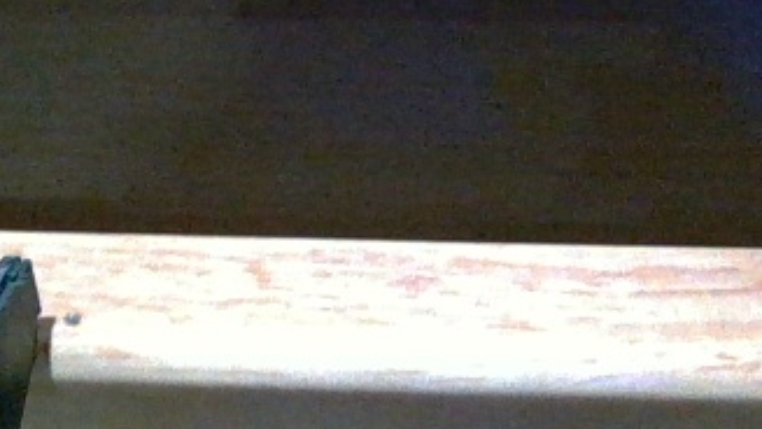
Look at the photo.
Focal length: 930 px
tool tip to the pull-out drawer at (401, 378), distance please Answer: ~1.0 cm
